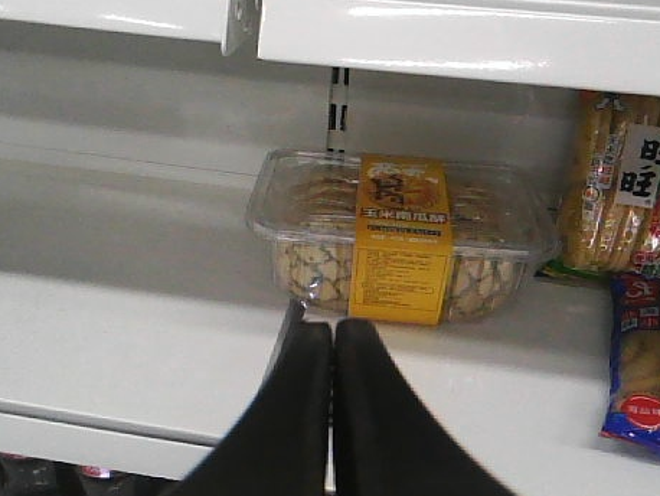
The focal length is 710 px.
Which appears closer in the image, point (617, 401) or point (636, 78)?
point (636, 78)

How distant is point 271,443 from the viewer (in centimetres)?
8.1

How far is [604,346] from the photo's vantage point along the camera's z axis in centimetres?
58.2

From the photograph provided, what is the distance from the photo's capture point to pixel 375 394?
9.2 cm

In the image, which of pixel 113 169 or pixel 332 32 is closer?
pixel 332 32

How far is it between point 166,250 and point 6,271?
0.138 metres

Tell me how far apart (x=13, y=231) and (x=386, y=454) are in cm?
68.6

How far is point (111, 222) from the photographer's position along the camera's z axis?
2.333 ft

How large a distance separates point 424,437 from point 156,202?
0.698m

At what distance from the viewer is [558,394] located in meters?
0.531

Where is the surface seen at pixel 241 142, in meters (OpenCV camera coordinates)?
(-0.095, -0.114, 0.757)

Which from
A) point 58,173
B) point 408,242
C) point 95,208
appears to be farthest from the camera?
point 58,173

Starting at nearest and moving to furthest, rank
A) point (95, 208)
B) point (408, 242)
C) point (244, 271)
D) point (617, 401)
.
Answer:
point (617, 401)
point (408, 242)
point (244, 271)
point (95, 208)

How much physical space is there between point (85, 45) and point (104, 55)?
21 mm

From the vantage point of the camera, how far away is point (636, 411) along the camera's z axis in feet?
1.546

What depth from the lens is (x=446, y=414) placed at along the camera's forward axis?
0.507 metres

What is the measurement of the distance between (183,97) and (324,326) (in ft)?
2.197

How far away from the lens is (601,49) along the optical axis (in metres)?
0.278

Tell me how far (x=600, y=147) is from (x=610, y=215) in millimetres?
61

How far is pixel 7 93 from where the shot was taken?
77.6 centimetres

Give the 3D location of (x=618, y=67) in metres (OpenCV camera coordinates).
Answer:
(0.115, -0.072, 0.279)

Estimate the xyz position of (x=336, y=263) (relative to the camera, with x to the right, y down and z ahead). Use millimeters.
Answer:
(5, 12, 558)

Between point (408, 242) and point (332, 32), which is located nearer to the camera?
point (332, 32)
